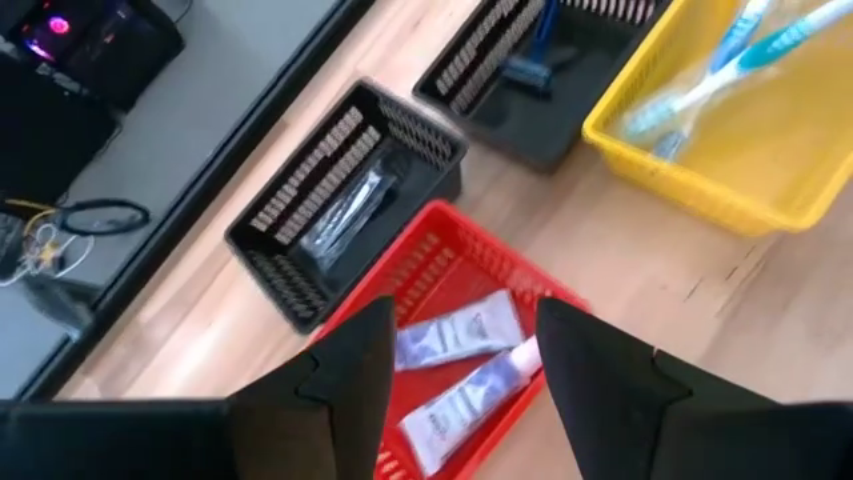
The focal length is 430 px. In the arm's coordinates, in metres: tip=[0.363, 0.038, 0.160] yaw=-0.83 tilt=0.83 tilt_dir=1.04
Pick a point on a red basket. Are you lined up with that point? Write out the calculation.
Red basket: pixel (445, 264)
Spot straight below the gripper: (532, 387)
Offset right in the image ≈ -0.050 m
Offset up in the image ≈ 0.081 m
Image right, in the arm's axes = (cos(yaw), sin(yaw)) = (cos(-0.83), sin(-0.83)) = (0.675, -0.738)
Image up, in the arm's axes = (-sin(yaw), cos(yaw)) = (0.738, 0.675)
Move = offset right × image right + offset up × image up = -0.050 × (0.675, -0.738) + 0.081 × (0.738, 0.675) = (0.026, 0.092) m
Target = tip + move = (0.363, 0.038) + (0.026, 0.092) = (0.389, 0.130) m
Length of the move = √(0.026² + 0.092²) = 0.096 m
Lined up (within 0.02 m)? 0.096 ≥ 0.02, so no
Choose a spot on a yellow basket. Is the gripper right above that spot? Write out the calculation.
Yellow basket: pixel (760, 175)
Spot straight below the gripper: (532, 387)
Offset right in the image ≈ 0.142 m
Offset up in the image ≈ 0.113 m
Image right, in the arm's axes = (cos(yaw), sin(yaw)) = (cos(-0.83), sin(-0.83)) = (0.675, -0.738)
Image up, in the arm's axes = (-sin(yaw), cos(yaw)) = (0.738, 0.675)
Move = offset right × image right + offset up × image up = 0.142 × (0.675, -0.738) + 0.113 × (0.738, 0.675) = (0.179, -0.029) m
Target = tip + move = (0.363, 0.038) + (0.179, -0.029) = (0.542, 0.009) m
Length of the move = √(0.179² + (-0.029)²) = 0.181 m
Lined up (within 0.02 m)? 0.181 ≥ 0.02, so no
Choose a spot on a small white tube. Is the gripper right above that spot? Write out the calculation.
Small white tube: pixel (477, 331)
Spot straight below the gripper: (532, 387)
Offset right in the image ≈ -0.031 m
Offset up in the image ≈ 0.035 m
Image right, in the arm's axes = (cos(yaw), sin(yaw)) = (cos(-0.83), sin(-0.83)) = (0.675, -0.738)
Image up, in the arm's axes = (-sin(yaw), cos(yaw)) = (0.738, 0.675)
Move = offset right × image right + offset up × image up = -0.031 × (0.675, -0.738) + 0.035 × (0.738, 0.675) = (0.005, 0.047) m
Target = tip + move = (0.363, 0.038) + (0.005, 0.047) = (0.368, 0.085) m
Length of the move = √(0.005² + 0.047²) = 0.047 m
Lined up (within 0.02 m)? 0.047 ≥ 0.02, so no
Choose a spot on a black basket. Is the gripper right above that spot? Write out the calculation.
Black basket: pixel (371, 124)
Spot straight below the gripper: (532, 387)
Offset right in the image ≈ -0.104 m
Offset up in the image ≈ 0.201 m
Image right, in the arm's axes = (cos(yaw), sin(yaw)) = (cos(-0.83), sin(-0.83)) = (0.675, -0.738)
Image up, in the arm's axes = (-sin(yaw), cos(yaw)) = (0.738, 0.675)
Move = offset right × image right + offset up × image up = -0.104 × (0.675, -0.738) + 0.201 × (0.738, 0.675) = (0.078, 0.212) m
Target = tip + move = (0.363, 0.038) + (0.078, 0.212) = (0.441, 0.250) m
Length of the move = √(0.078² + 0.212²) = 0.226 m
Lined up (within 0.02 m)? 0.226 ≥ 0.02, so no
